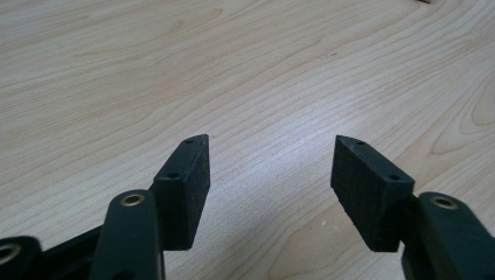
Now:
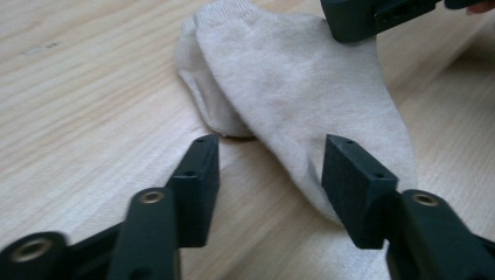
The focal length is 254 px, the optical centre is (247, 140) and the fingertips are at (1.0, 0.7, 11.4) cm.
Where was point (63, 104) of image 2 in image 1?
[356, 88]
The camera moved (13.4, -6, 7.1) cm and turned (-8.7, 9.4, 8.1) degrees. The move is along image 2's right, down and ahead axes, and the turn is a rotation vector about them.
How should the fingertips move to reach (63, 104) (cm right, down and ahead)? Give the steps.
In image 1: (356, 88)
Lens distortion: small
Without the rotation = (356, 88) rotated by (8.7, -9.4, -8.1) degrees = (303, 38)
Shift in x = 303 - 63 = 240 px
Pixels from centre = 303 - 247 = 56 px
Depth = (focal length * move right - pixels from centre * move ahead) / shift = (254 * 13.4 - 56 * 7.1) / 240 = (3403.6 - 397.6) / 240 = 3006 / 240 = 12.5 cm
Right of the camera = (x - centre x) * depth / focal length = (63 - 247) * 12.5 / 254 = -9.1 cm
Down from the camera = (y - centre y) * depth / focal length = (104 - 140) * 12.5 / 254 = -1.8 cm
Offset = (right, down, depth) - fingertips = (-9.1, -1.8, 12.5) - (1.0, 0.7, 11.4) = (-10.1, -2.5, 1.1) cm
Between the fingers? no
